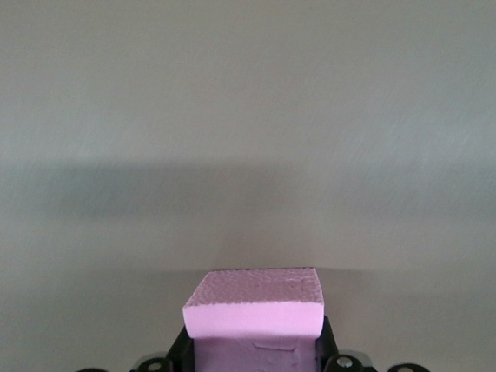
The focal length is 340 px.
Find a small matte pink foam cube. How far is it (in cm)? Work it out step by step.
Location: (238, 303)
Edge pixels: (186, 303), (323, 302)
Size in the image = √((323 − 186)² + (303 − 302)²) = 137 px
Real size ≈ 5.6 cm
Distance from the camera = focal length × real size / size in the image = 340 × 5.6 / 137 = 13.9 cm
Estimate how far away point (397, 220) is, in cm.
18.7
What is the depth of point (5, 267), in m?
0.19
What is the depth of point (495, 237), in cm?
18.7
